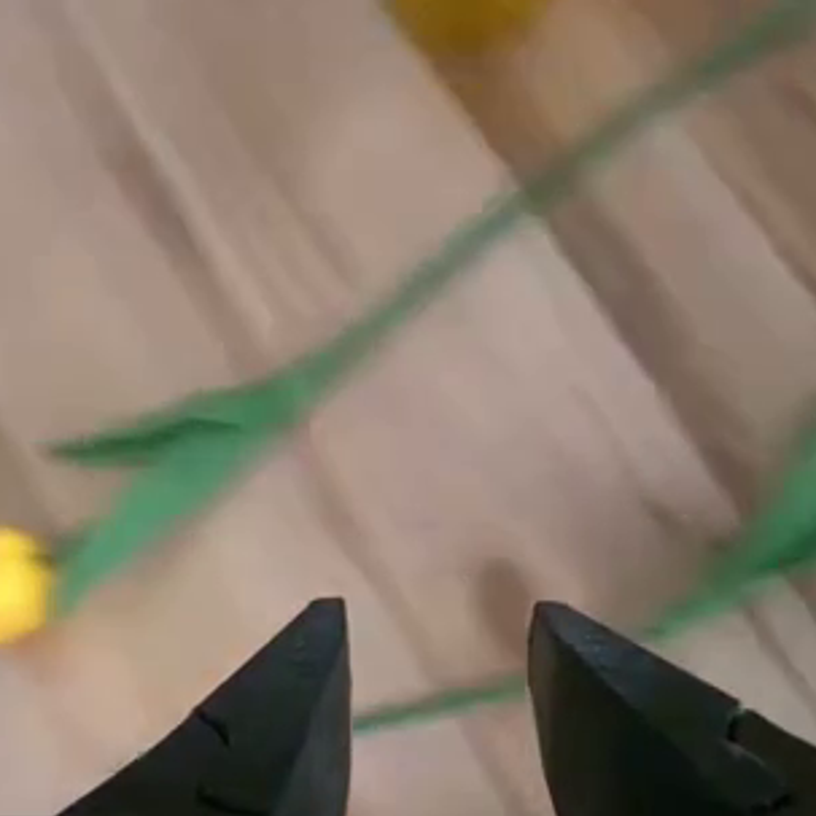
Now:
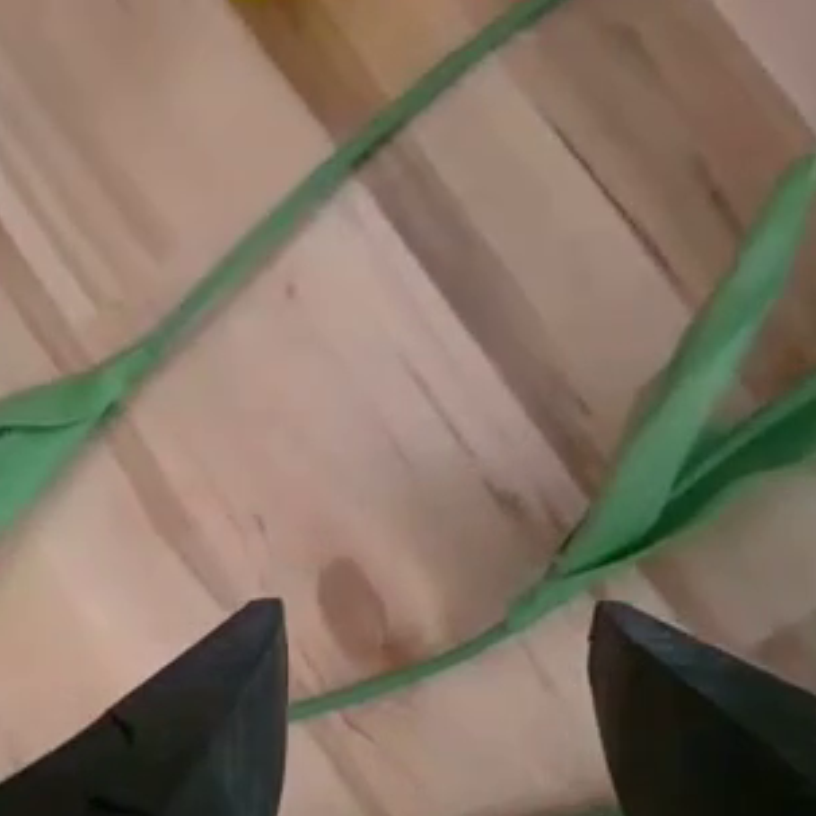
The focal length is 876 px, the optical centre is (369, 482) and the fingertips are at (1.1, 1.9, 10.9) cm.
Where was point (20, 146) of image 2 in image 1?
[222, 177]
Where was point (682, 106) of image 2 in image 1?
out of view
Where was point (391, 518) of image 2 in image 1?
[547, 527]
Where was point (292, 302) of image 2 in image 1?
[468, 326]
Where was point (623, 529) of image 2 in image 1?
[776, 547]
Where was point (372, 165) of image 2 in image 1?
[553, 206]
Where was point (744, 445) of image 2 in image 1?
out of view
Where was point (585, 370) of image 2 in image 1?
[745, 400]
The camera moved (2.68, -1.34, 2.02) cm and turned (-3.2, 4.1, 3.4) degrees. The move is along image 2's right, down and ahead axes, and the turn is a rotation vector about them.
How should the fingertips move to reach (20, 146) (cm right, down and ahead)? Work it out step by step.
Same point in image 1: (222, 177)
Lens distortion: small
With the camera's turn undone = (222, 177) rotated by (3.2, -4.1, -3.4) degrees = (133, 127)
Parallax in x = 133 - 20 = 113 px
Pixels from centre = 133 - 369 = -236 px
Depth = (focal length * move right - pixels from centre * move ahead) / parallax = (876 * 2.68 - (-236) * 2.02) / 113 = (2347.68 - (-476.72)) / 113 = 2824.4 / 113 = 25.0 cm
Right of the camera: about -10.1 cm
Down from the camera: about -9.7 cm
From the fingertips = (right, down, depth) - fingertips = (-10.1, -9.7, 25.0) - (1.1, 1.9, 10.9) = (-11.2, -11.6, 14.1) cm
Between the fingers? no
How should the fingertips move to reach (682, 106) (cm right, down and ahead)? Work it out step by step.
Same point in image 1: out of view, so can't triangulate
Depth: about 20.1 cm
Right of the camera = (x - centre x) * depth / focal length = (682 - 369) * 20.1 / 876 = 7.2 cm
Down from the camera = (y - centre y) * depth / focal length = (106 - 482) * 20.1 / 876 = -8.6 cm
From the fingertips = (right, down, depth) - fingertips = (7.2, -8.6, 20.1) - (1.1, 1.9, 10.9) = (6.1, -10.5, 9.2) cm
Between the fingers? no
